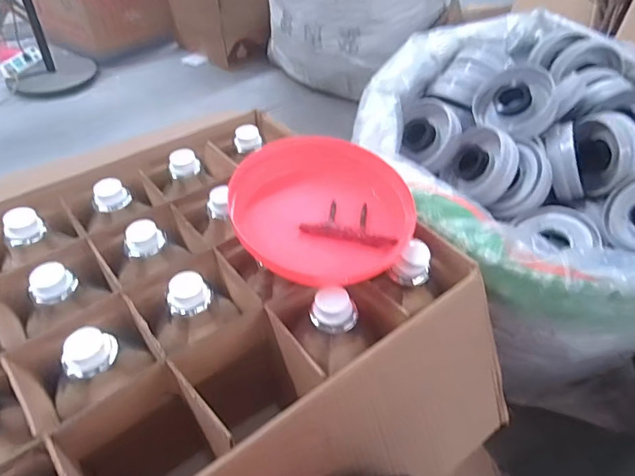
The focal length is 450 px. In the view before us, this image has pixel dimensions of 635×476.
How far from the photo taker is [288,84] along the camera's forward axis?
2.009 metres

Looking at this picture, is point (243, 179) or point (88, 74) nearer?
point (243, 179)

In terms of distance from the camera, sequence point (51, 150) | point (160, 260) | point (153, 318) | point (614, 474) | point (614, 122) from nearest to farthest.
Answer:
point (153, 318)
point (160, 260)
point (614, 122)
point (614, 474)
point (51, 150)

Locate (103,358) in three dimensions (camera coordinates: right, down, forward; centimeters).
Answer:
(-22.9, 12.9, 48.6)

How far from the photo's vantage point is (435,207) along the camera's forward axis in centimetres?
64.8

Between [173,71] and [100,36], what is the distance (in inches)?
14.67

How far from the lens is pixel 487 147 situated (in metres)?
0.738

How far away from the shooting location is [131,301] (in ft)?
1.796

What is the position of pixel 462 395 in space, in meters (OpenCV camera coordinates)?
(0.186, 0.203, 0.584)

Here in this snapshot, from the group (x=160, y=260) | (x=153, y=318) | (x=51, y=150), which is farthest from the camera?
(x=51, y=150)

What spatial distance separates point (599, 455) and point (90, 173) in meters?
1.107

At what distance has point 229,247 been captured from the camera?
600mm

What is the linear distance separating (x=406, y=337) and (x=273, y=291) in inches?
7.15

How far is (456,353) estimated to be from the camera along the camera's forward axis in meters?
0.571

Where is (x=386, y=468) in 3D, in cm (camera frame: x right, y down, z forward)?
(7.9, 26.0, 51.4)

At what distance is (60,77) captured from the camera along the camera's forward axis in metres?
2.013

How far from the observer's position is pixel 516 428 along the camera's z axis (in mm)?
1004

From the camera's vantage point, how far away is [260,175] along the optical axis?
0.586 m

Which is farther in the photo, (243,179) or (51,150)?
(51,150)

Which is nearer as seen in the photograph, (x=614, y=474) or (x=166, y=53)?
(x=614, y=474)

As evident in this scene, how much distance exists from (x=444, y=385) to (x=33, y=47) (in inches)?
88.78

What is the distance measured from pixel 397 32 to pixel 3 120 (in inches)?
61.15

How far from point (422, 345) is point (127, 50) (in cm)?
225.9
